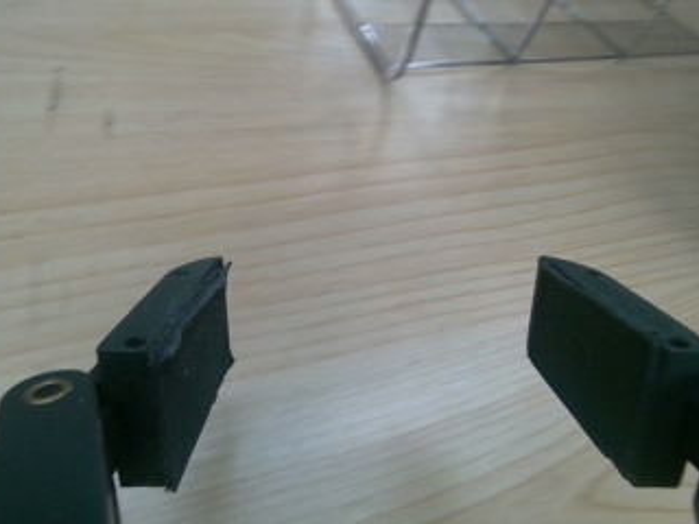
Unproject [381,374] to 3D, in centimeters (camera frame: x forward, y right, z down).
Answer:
(14.4, 0.9, 3.4)

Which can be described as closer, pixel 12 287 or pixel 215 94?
pixel 12 287

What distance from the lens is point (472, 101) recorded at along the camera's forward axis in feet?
0.772

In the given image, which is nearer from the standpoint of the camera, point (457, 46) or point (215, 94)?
point (215, 94)

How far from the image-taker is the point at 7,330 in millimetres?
131

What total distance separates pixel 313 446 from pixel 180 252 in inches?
2.99

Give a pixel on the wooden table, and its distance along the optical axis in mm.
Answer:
(197, 143), 186 mm

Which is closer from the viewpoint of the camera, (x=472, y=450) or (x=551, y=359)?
(x=551, y=359)

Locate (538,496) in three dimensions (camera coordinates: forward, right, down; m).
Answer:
(0.131, 0.051, 0.064)

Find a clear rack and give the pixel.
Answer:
(525, 36)

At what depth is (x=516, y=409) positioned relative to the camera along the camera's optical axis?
14.5 centimetres

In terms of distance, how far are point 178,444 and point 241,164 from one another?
13.1cm

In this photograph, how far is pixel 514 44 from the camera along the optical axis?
0.906 feet

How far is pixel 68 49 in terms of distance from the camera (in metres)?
0.206

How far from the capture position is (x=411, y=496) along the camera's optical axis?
125 mm

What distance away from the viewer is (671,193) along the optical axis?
22.0 centimetres

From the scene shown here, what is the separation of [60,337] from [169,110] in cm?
10.5

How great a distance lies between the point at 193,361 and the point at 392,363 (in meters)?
0.081

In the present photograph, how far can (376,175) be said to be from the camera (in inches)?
7.60
